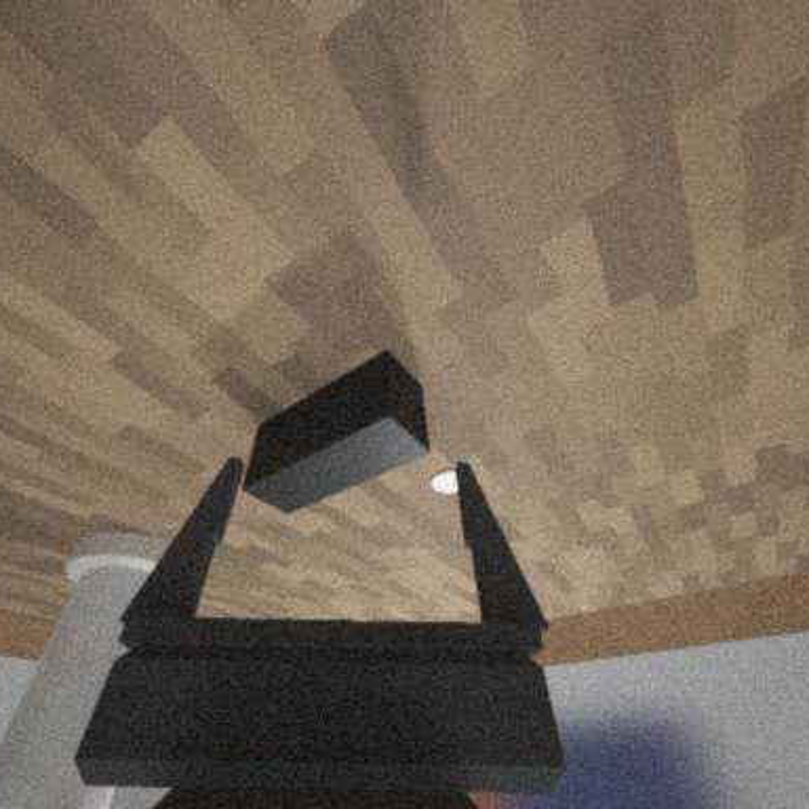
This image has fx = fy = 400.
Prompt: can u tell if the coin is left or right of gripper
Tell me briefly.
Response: From what I can see, right.

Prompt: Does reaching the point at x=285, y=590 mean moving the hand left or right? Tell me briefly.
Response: Left, as far as I can tell.

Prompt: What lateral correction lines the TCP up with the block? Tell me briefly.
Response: It's 5 millimetres left.

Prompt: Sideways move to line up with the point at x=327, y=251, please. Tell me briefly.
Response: 8 millimetres left to line up with the point at x=327, y=251.

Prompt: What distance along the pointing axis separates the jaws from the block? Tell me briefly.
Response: The block: 16 millimetres.

